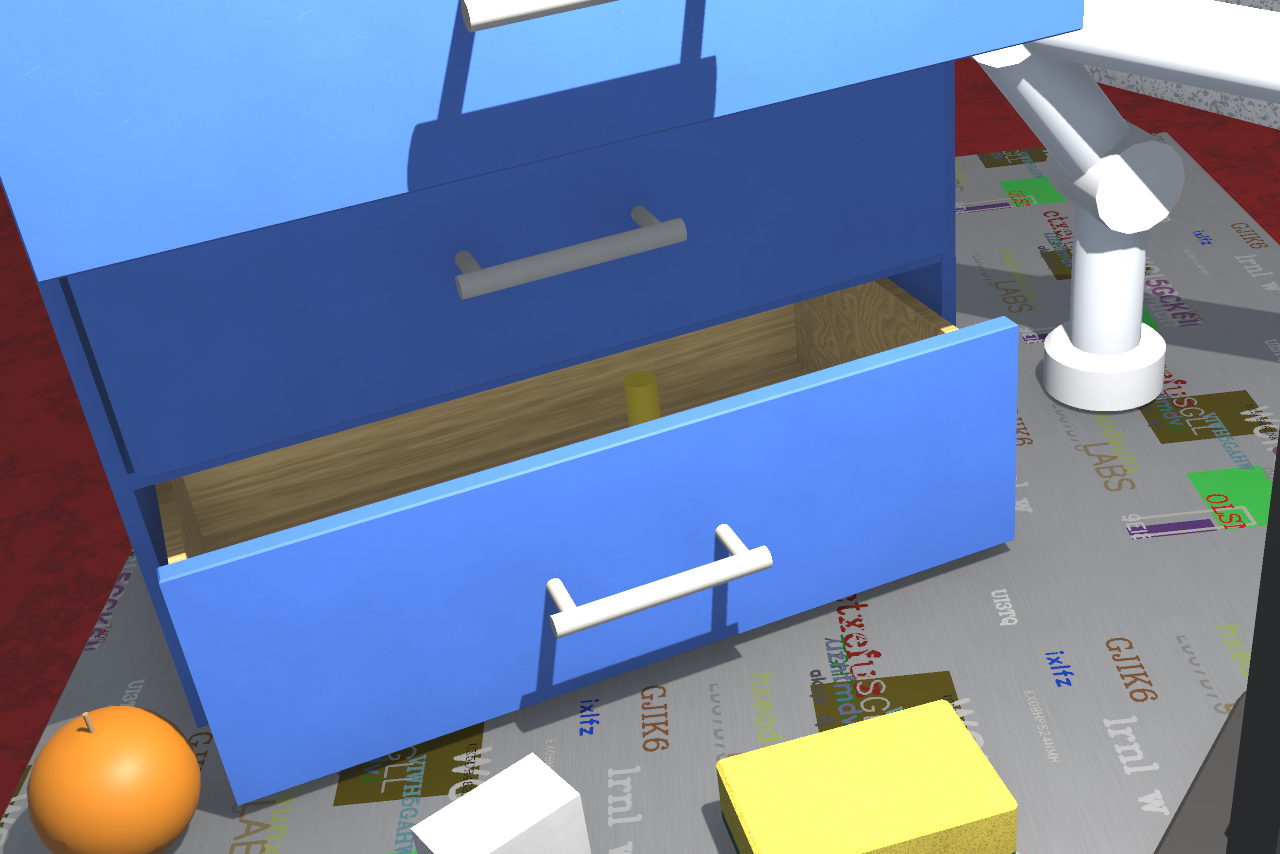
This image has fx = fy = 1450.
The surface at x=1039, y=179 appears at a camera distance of 1222 mm.
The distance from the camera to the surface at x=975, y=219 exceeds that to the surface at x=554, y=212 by 496 mm.
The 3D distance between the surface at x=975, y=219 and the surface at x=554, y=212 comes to 589 mm.
